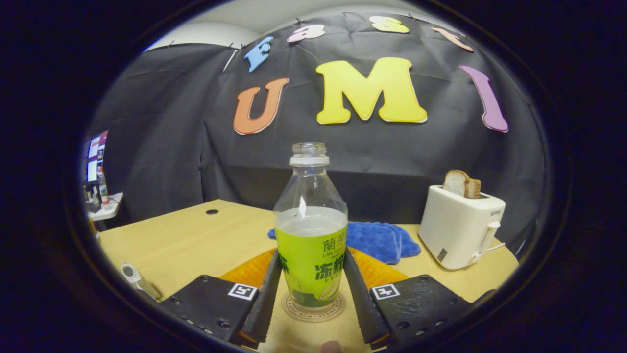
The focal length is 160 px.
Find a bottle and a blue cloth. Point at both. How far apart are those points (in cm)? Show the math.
Bottle: at (310, 209), depth: about 10.6 cm
Blue cloth: at (379, 239), depth: about 33.7 cm
Offset across the image: about 21.5 cm
Depth offset = 33.7 - 10.6 = 23.1 cm
Straight-line distance = sqrt(offset across the image^2 + depth offset^2) = sqrt(21.5^2 + 23.1^2) = 31.6 cm
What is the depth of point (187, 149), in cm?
72.9
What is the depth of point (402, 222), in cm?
43.5
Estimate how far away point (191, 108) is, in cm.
69.5
